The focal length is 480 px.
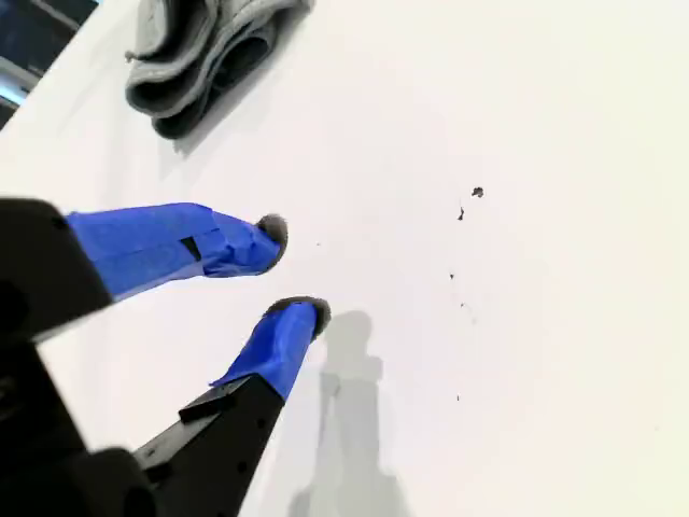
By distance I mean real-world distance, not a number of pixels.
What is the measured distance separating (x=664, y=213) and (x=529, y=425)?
5.9 centimetres

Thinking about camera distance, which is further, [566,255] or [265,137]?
[265,137]

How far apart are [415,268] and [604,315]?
0.055 metres

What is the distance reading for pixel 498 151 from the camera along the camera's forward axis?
14.9 cm

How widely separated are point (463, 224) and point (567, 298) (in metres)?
0.039

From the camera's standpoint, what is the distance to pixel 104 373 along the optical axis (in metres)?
0.242

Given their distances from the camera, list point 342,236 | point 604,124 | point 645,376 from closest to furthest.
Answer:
1. point 645,376
2. point 604,124
3. point 342,236

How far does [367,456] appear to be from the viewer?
0.139 meters

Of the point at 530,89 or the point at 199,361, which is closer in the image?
the point at 530,89

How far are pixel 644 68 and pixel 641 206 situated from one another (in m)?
0.041

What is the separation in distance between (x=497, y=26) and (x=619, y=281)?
0.330ft

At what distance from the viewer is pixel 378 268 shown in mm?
161

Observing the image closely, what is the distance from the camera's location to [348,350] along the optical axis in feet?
0.516

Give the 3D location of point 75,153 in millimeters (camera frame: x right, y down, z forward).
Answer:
(-217, -83, 390)

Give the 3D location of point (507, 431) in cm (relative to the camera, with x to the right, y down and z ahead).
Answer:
(3.9, 4.2, 11.9)

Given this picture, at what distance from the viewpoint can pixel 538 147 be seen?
142 mm

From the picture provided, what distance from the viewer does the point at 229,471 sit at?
0.273 feet

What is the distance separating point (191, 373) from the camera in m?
0.199

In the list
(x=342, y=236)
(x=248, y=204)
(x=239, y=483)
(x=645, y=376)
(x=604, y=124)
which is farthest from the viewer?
(x=248, y=204)

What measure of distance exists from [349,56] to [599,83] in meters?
0.111

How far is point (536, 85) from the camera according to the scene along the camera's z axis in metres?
0.149

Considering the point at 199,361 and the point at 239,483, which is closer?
the point at 239,483

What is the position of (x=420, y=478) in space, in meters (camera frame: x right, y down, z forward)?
(0.019, 0.058, 0.128)
